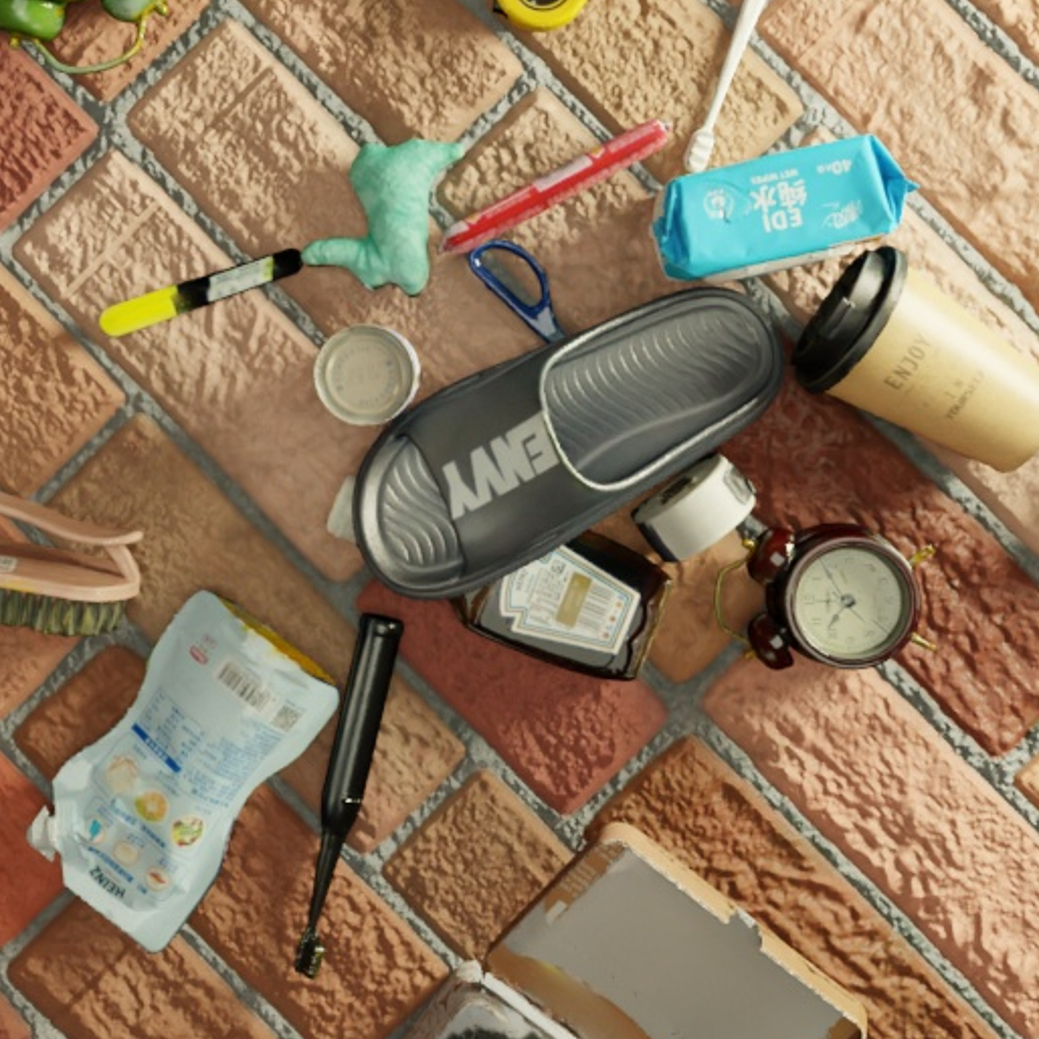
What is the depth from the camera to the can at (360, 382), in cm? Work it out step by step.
Opposite edges: (312, 375), (420, 375)
Physical size parallel to the image plane ≈ 5.9 cm
Size in pixels = 420 − 312 = 108 px
Focal length ≈ 1850 px
Depth = focal length × physical size / size in pixels = 1850 × 5.9 / 108 = 101.1 cm
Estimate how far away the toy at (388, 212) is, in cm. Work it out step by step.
Opposite edges: (414, 138), (372, 289)
Physical size parallel to the image plane ≈ 9.0 cm
Size in pixels = √((414 − 372)² + (289 − 138)²) = 157 px
Depth = focal length × physical size / size in pixels = 1850 × 9.0 / 157 = 106.1 cm
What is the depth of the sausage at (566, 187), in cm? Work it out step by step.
Opposite edges: (440, 250), (669, 126)
Physical size parallel to the image plane ≈ 15.0 cm
Size in pixels = √((669 − 440)² + (250 − 126)²) = 260 px
Depth = focal length × physical size / size in pixels = 1850 × 15.0 / 260 = 106.7 cm
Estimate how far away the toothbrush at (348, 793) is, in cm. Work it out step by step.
Opposite edges: (385, 614), (300, 973)
Physical size parallel to the image plane ≈ 21.3 cm
Size in pixels = √((385 − 300)² + (973 − 614)²) = 369 px
Depth = focal length × physical size / size in pixels = 1850 × 21.3 / 369 = 106.8 cm
